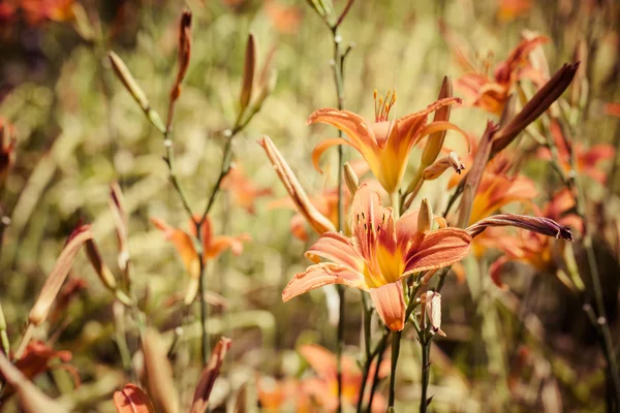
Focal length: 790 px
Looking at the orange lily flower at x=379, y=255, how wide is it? About 10.2 centimetres.
